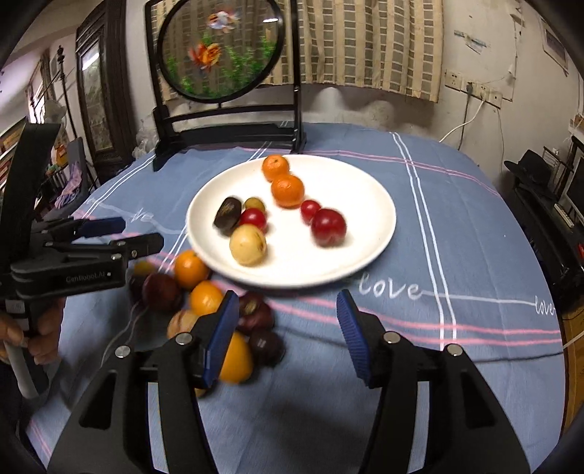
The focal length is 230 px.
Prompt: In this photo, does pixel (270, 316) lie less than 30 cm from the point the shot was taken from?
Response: yep

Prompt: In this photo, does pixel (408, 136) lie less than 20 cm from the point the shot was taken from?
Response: nope

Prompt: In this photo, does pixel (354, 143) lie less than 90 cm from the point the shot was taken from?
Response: yep

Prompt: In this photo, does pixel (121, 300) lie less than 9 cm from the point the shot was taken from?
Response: nope

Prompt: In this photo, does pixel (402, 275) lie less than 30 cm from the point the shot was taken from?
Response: yep

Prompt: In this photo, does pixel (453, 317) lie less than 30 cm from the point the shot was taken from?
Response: yep

